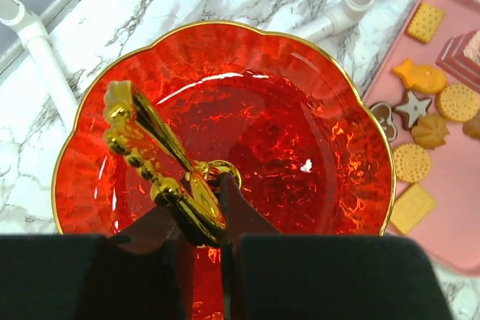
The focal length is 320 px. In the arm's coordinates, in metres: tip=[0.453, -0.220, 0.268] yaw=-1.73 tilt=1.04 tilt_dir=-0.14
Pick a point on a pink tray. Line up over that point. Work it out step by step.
Pink tray: pixel (448, 233)
Spot straight below the gripper: (226, 188)
Error right in the image: about 0.264 m
Error up in the image: about -0.055 m
Image right, in the arm's axes = (cos(yaw), sin(yaw)) = (cos(-1.73), sin(-1.73)) = (-0.159, -0.987)
Image up, in the arm's axes = (-sin(yaw), cos(yaw)) = (0.987, -0.159)
Move = error right * image right + error up * image up = 0.264 * (-0.159, -0.987) + (-0.055) * (0.987, -0.159) = (-0.096, -0.252) m
Target = tip + move = (0.453, -0.220) + (-0.096, -0.252) = (0.357, -0.472) m
Distance to move = sqrt((-0.096)^2 + (-0.252)^2) = 0.270 m
Lined up already (within 0.02 m)? 0.270 >= 0.02, so no
